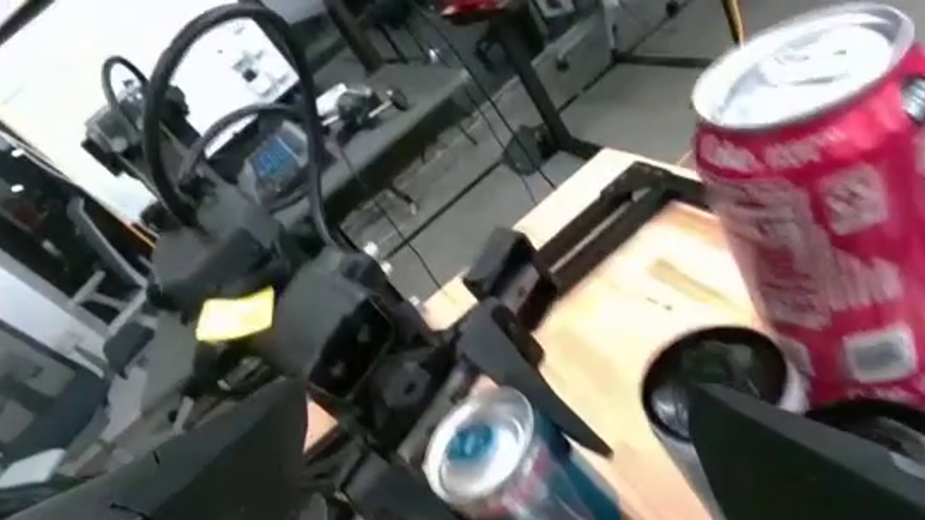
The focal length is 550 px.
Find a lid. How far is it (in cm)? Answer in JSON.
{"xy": [481, 435], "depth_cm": 22.3}
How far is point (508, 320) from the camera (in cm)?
25.2
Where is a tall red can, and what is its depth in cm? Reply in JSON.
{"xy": [819, 103], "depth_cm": 14.1}
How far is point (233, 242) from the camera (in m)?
0.251
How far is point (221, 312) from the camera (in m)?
0.242
